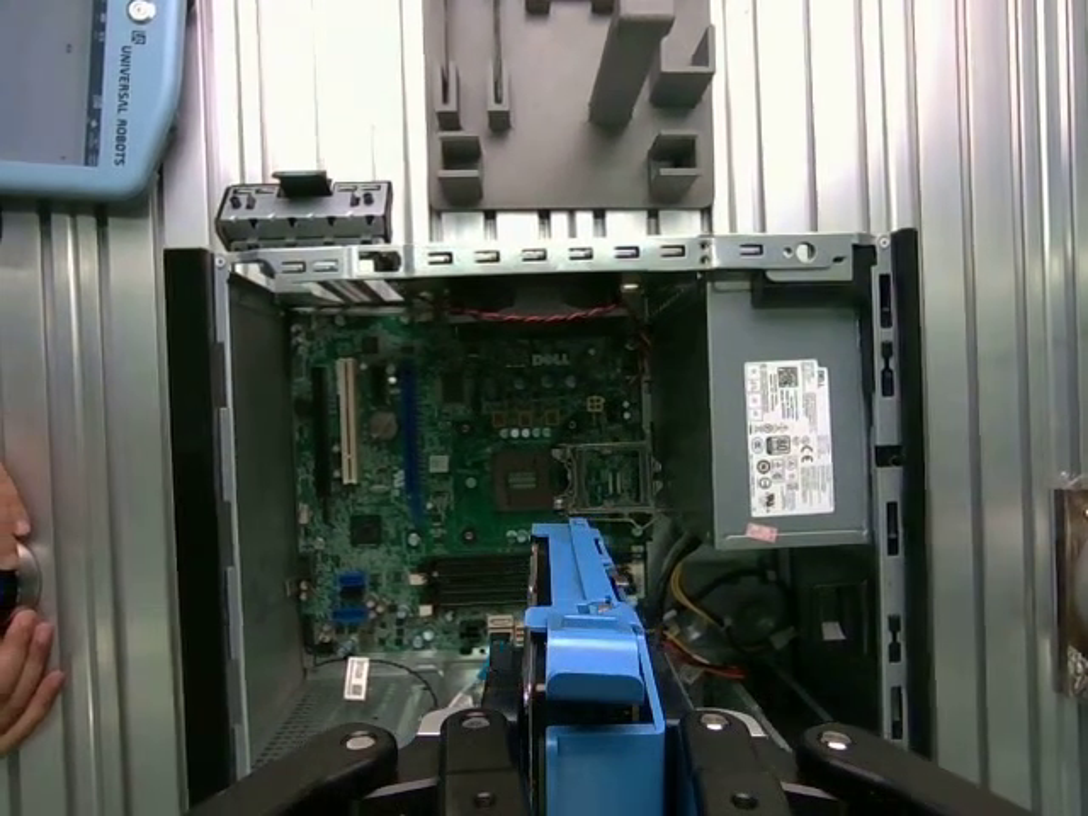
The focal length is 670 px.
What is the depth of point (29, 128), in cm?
44.6
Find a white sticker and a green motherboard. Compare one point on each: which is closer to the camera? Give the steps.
White sticker: at (787, 391), depth ≈ 33.6 cm
Green motherboard: at (447, 434), depth ≈ 47.0 cm
Depths: 33.6 < 47.0
Closer to the camera: white sticker
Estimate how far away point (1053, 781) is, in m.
0.510
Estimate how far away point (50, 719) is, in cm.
48.0
